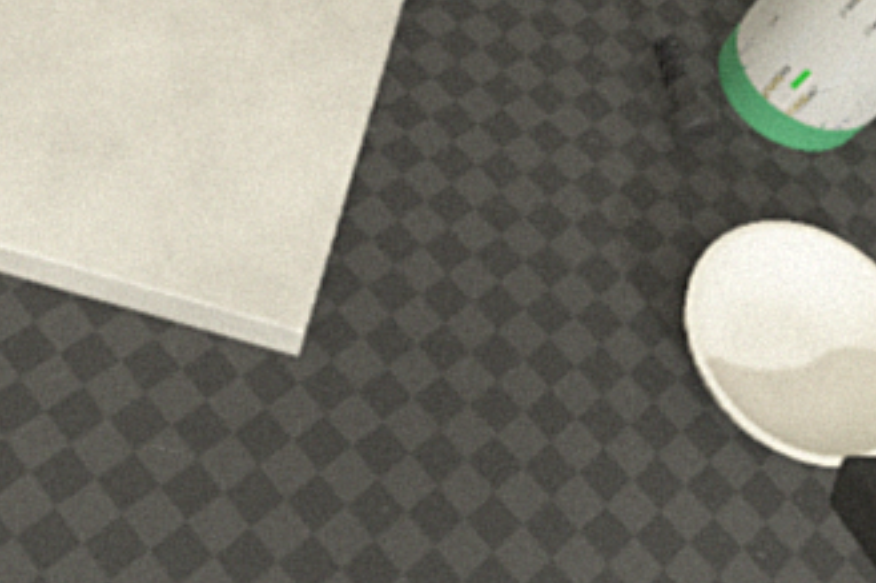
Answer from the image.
gripper-frame offset to the box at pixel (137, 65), in cm? -> left: 9.0 cm / up: 1.5 cm / forward: 21.3 cm
Am I, at my fingertips, closer than 40 cm to the bolt? Yes or no? -> yes
In which direction and by how much should the end effector translate sideways to align with the bowl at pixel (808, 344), in cm? -> right: 15.2 cm
How far does the hand need to go straight ahead to be even with pixel (765, 459), in cm? -> 16.7 cm
How far must you still advance to be level with the bowl, in cm? -> 20.0 cm
